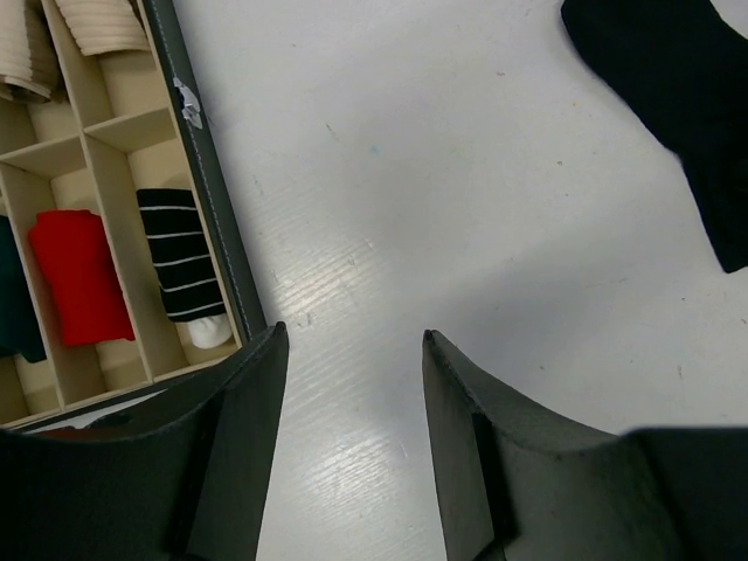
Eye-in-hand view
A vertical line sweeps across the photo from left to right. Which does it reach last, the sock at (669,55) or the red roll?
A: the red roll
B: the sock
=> B
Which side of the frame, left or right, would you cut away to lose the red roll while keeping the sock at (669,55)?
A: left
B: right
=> A
